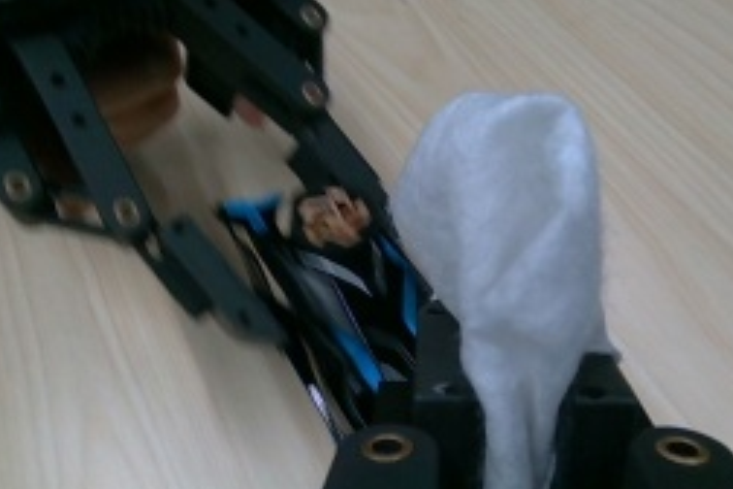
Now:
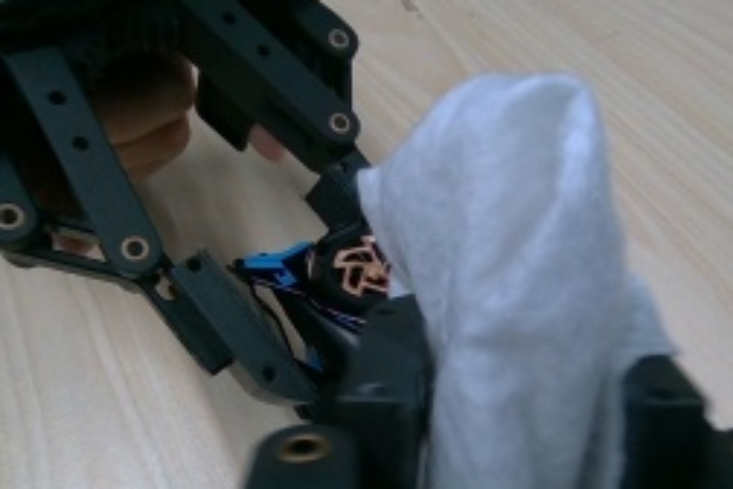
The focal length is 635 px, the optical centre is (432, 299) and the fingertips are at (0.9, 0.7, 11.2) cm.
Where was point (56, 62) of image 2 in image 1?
[56, 48]
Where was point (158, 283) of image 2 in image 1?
[147, 241]
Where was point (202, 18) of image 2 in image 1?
[185, 3]
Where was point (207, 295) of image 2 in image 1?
[191, 252]
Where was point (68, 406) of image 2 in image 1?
[65, 352]
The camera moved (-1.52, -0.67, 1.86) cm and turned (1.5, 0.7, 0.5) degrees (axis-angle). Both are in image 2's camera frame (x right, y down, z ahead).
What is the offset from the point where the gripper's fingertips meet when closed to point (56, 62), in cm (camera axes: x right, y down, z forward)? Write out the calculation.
Same point in image 1: (56, 48)
Lens distortion: small, but the parallax is too slight for a reliable depth
Depth by eye ≈ 12.9 cm
Right of the camera = (x - centre x) * depth / focal length = (56 - 432) * 12.9 / 635 = -7.6 cm
Down from the camera = (y - centre y) * depth / focal length = (62 - 299) * 12.9 / 635 = -4.8 cm
Offset = (right, down, depth) - fingertips = (-7.6, -4.8, 12.9) - (0.9, 0.7, 11.2) = (-8.5, -5.5, 1.7) cm
Is that point where the fingertips would close? no
